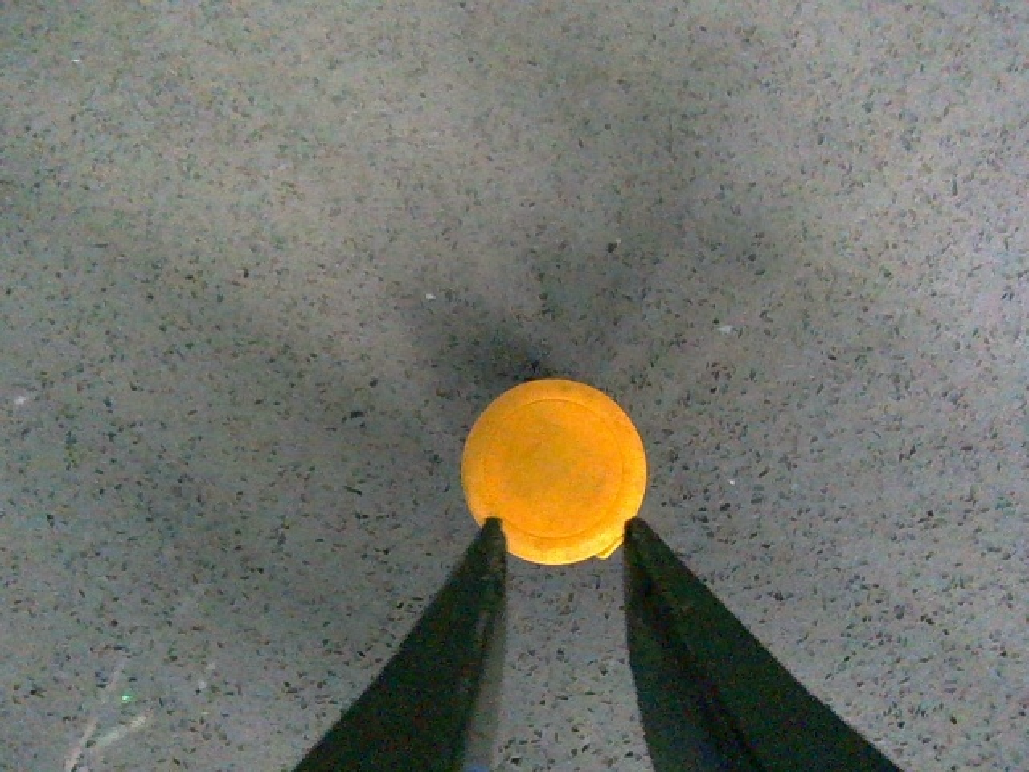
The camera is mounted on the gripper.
Width of the yellow button please.
Answer: Approx. 3.6 cm.
